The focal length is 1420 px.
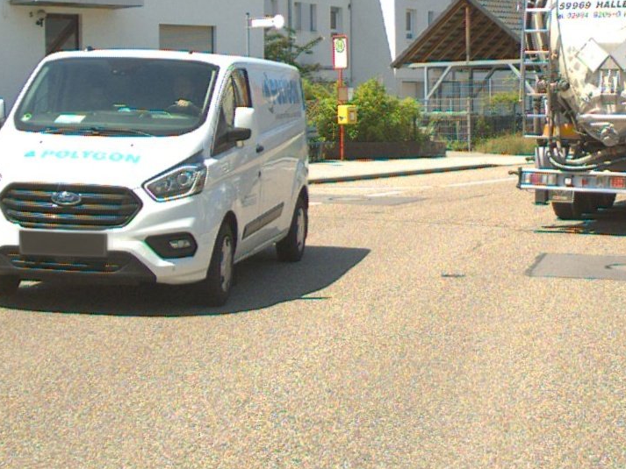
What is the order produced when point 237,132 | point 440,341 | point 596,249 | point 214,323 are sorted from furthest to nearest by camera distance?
point 596,249
point 237,132
point 214,323
point 440,341

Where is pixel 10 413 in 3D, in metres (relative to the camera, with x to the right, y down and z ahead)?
(-1.52, 0.85, 7.35)

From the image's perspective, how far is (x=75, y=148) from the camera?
439 inches

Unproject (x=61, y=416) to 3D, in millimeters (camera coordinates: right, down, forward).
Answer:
(-1227, 846, 7111)

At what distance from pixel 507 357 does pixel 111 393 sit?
8.68 ft

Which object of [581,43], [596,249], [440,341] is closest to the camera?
[440,341]

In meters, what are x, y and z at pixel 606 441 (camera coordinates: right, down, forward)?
(1.40, 0.94, 6.76)

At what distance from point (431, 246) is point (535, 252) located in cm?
118

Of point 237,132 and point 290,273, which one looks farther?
point 290,273

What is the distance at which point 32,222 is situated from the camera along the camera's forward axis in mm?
10971

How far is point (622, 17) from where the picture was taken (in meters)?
17.2

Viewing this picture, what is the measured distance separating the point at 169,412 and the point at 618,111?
11121 mm

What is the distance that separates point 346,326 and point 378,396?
2.40 meters

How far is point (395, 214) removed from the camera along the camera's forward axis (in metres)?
20.3

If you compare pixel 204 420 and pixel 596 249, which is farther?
pixel 596 249

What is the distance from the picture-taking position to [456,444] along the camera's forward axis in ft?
21.9

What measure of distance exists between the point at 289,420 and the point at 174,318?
334cm

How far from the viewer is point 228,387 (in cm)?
799

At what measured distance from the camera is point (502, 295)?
11.9 m

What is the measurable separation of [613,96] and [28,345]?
1007cm

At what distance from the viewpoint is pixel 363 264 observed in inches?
559

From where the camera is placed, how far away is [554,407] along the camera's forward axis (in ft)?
24.7

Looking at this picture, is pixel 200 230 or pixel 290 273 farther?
pixel 290 273
